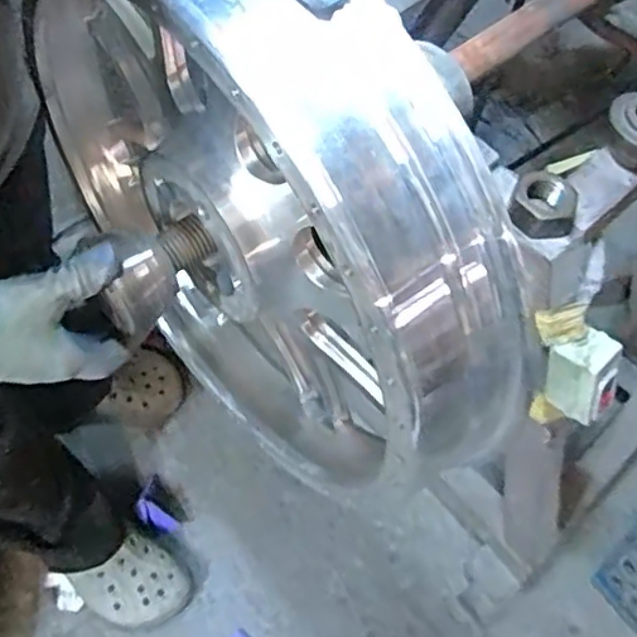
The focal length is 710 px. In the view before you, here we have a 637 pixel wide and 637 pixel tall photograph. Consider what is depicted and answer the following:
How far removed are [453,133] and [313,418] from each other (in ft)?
1.41

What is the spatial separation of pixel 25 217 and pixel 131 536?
0.54 meters

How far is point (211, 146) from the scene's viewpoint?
508mm

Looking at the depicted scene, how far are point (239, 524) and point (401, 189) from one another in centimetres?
84.3

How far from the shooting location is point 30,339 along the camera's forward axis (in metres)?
0.48

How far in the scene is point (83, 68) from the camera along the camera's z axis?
0.66 meters

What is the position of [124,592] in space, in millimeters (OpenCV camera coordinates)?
(-261, 345, 1016)

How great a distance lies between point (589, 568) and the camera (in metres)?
1.14

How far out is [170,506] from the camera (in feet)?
3.59

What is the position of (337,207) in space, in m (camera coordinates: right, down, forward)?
(0.009, -0.059, 0.358)

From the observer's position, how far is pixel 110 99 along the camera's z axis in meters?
0.70

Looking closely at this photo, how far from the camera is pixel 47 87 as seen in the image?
620 millimetres

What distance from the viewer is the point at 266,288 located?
0.53m

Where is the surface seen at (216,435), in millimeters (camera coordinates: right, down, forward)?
(-163, 168, 1152)

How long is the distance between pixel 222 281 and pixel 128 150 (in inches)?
10.32

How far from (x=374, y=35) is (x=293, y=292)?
0.22m

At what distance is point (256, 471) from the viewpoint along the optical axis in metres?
1.13

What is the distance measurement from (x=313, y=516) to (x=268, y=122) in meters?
0.85
